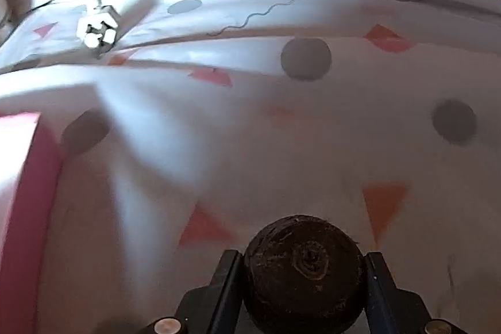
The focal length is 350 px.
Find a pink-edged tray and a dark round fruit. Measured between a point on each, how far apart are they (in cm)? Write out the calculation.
Pink-edged tray: pixel (8, 216), depth ≈ 10.2 cm
Dark round fruit: pixel (302, 268), depth ≈ 10.3 cm
Offset across the image ≈ 11.5 cm
Depth offset = 10.3 − 10.2 = 0.1 cm
Total distance = √(offset across the image² + depth offset²) = √(11.5² + 0.1²) = 11.5 cm
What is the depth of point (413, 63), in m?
0.209
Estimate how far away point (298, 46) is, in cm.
20.8
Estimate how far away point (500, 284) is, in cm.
14.3
